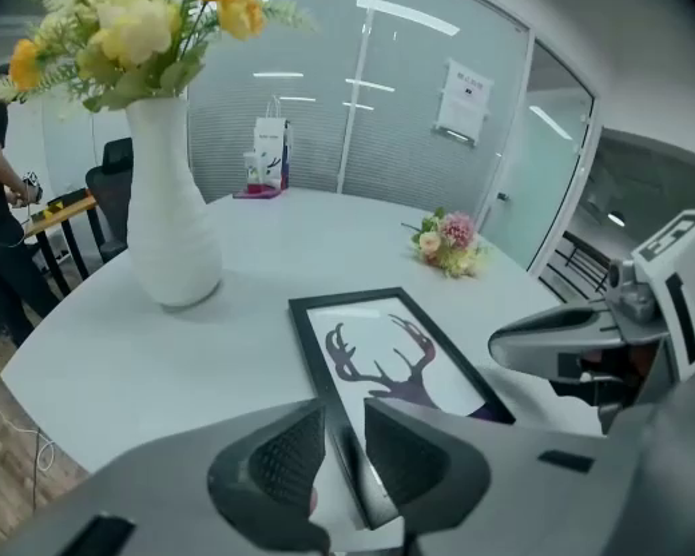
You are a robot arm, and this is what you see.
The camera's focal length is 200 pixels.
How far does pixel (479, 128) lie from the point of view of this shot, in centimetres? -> 101.7 cm
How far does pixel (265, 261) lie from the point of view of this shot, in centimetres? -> 29.4 cm
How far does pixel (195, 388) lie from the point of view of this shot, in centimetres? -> 12.0 cm
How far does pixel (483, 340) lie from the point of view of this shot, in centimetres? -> 22.2 cm
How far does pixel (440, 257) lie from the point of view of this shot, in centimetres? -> 35.6 cm
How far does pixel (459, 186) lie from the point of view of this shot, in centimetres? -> 122.4 cm
